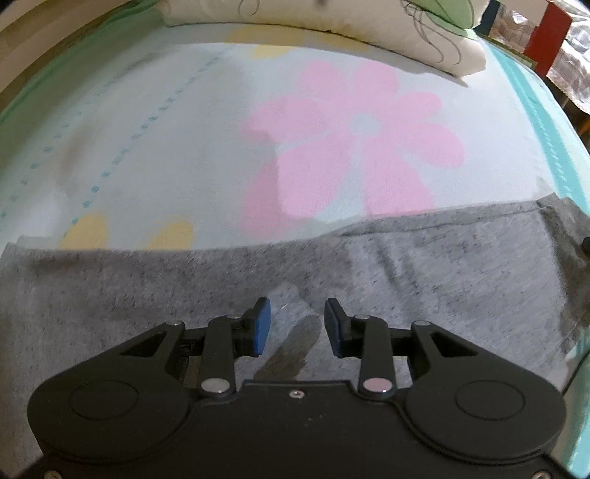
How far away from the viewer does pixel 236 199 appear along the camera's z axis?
0.213m

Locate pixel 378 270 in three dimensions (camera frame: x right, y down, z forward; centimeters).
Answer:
(5.0, 1.5, 17.1)

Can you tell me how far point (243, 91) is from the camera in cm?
27.9

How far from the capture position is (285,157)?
235mm

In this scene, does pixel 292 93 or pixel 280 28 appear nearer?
pixel 292 93

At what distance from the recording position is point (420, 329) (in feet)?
0.294

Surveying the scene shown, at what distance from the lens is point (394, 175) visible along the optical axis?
233 millimetres

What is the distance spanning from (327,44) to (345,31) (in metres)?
0.048

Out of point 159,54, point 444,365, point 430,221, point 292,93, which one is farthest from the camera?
point 159,54

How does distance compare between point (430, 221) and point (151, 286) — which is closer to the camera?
point (151, 286)

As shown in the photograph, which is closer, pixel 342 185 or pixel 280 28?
pixel 342 185

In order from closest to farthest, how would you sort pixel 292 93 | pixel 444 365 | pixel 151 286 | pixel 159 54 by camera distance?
1. pixel 444 365
2. pixel 151 286
3. pixel 292 93
4. pixel 159 54

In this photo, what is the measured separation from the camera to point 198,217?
0.666 ft

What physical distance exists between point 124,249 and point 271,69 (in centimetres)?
28.5

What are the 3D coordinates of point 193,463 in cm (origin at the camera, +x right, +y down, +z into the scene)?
(-2.0, 4.0, 3.6)

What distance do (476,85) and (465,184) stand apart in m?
0.283

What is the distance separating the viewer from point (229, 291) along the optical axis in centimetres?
16.1

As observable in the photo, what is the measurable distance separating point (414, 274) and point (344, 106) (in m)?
0.205

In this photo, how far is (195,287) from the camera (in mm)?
161

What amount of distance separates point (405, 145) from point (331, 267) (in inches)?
6.65

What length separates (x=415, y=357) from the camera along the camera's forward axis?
0.275ft

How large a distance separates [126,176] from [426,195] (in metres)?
0.280

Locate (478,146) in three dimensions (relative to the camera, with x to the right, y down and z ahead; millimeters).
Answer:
(214, -122, 265)
